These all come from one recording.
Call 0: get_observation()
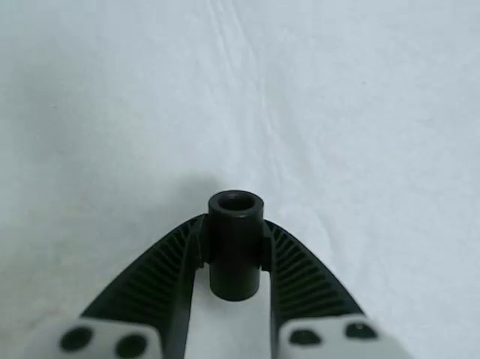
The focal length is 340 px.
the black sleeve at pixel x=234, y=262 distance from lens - 13.0cm
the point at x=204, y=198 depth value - 17.2cm
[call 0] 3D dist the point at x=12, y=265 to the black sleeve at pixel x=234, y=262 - 11.9cm
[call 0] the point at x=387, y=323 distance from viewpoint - 17.6cm
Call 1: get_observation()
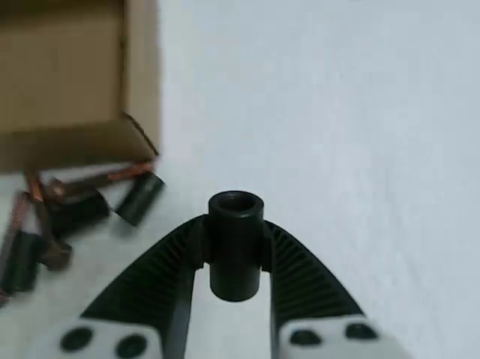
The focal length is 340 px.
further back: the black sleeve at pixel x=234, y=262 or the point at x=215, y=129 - the point at x=215, y=129
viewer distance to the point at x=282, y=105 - 26.0cm
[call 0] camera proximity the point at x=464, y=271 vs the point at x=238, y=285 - the point at x=238, y=285
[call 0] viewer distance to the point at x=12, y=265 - 16.8cm
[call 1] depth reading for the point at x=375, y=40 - 27.4cm
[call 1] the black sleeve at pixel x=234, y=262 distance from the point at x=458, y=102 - 21.8cm
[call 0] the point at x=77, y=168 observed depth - 16.6cm
